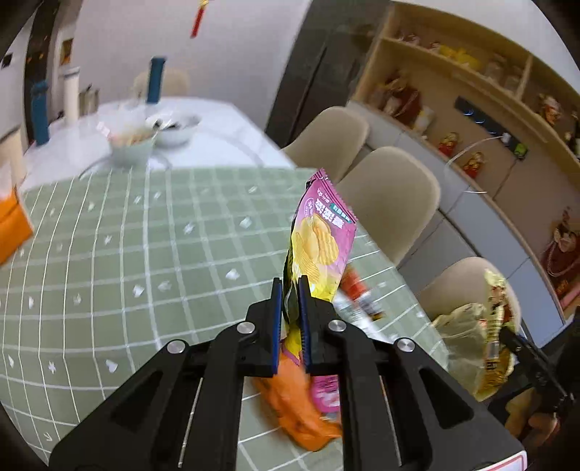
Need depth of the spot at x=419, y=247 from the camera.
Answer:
94.2 centimetres.
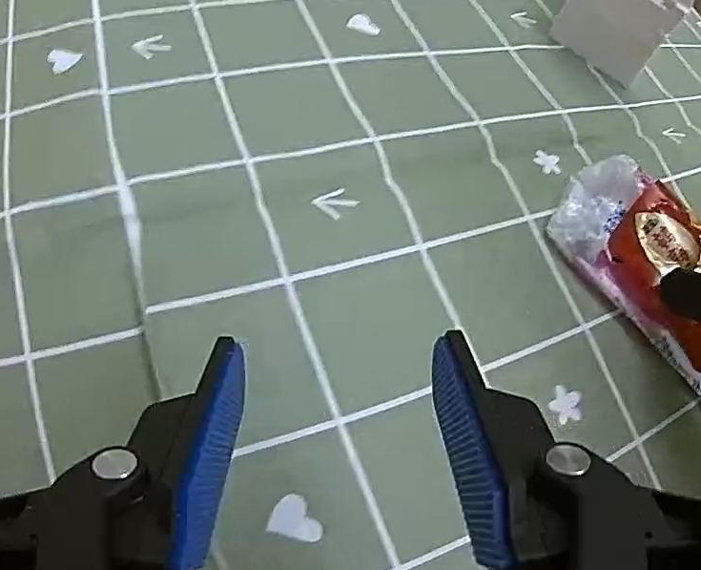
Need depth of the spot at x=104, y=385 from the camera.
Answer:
15.7 centimetres.
